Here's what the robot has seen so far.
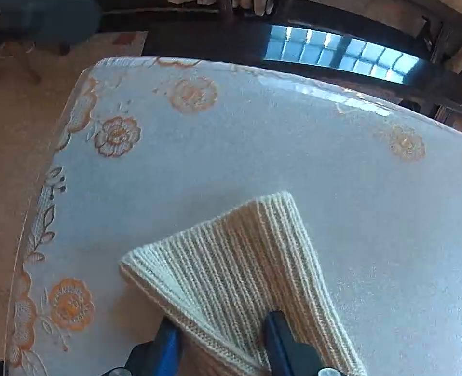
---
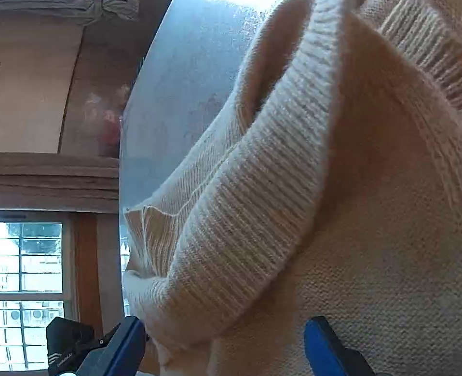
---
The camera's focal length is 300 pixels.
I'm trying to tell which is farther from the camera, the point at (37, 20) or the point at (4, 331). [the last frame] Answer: the point at (37, 20)
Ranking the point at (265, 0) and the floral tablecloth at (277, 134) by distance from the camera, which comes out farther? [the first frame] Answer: the point at (265, 0)
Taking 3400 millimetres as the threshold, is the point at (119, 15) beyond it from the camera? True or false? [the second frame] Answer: false
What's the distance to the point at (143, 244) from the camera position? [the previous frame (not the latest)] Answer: about 131 millimetres
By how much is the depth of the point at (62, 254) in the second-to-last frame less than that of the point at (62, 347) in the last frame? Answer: 207 millimetres
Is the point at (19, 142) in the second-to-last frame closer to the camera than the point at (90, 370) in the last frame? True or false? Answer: false
